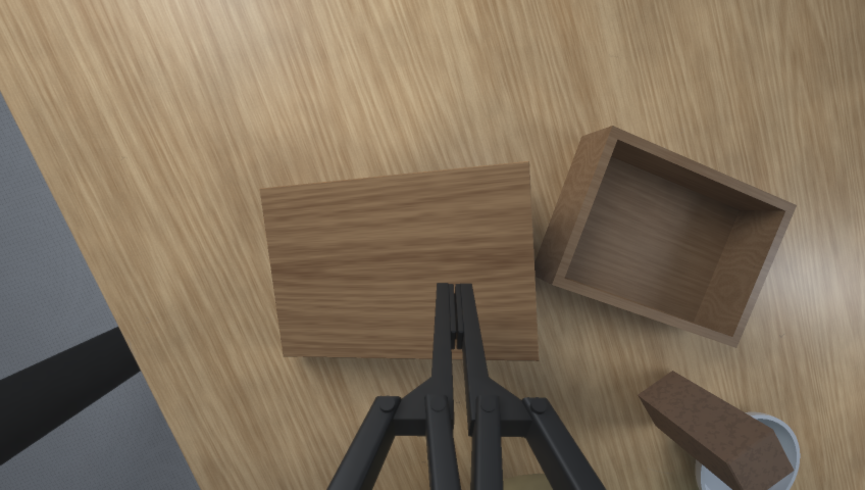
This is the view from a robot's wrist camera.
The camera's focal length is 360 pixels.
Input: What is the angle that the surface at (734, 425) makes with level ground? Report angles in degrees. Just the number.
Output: 90
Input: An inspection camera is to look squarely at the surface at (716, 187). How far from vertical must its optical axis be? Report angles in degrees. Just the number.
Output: 89
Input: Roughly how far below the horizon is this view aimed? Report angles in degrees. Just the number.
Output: 80
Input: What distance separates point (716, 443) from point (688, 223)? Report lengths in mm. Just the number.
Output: 139
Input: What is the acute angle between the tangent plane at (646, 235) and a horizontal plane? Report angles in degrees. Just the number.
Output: 0
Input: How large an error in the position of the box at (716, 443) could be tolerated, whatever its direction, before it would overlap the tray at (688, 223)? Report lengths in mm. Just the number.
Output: 33
